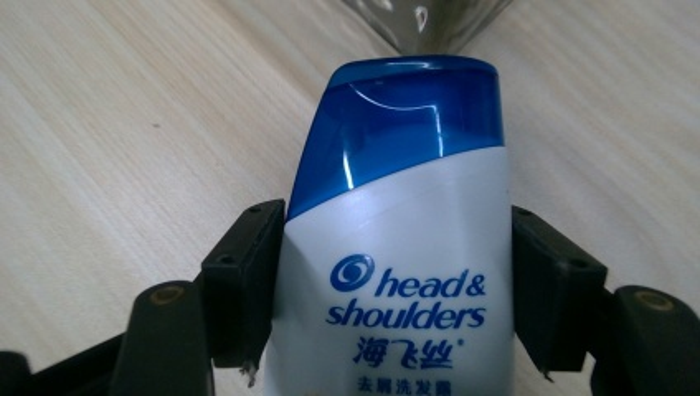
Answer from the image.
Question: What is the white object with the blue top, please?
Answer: It is a bottle of Head & Shoulders shampoo.

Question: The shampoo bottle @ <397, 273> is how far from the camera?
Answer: 0.064 metres

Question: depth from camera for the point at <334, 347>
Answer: 0.066 metres

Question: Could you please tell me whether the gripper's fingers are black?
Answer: Yes, the gripper's fingers are black.

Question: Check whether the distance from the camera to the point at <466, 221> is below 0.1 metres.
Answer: yes

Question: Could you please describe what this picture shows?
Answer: A black two-fingered gripper is positioned around a white Head & Shoulders shampoo bottle with a blue cap, over a light wood-grain surface with part of a clear object at the top.

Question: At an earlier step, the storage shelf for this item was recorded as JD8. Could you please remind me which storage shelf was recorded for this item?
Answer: The recorded storage shelf was JD8.

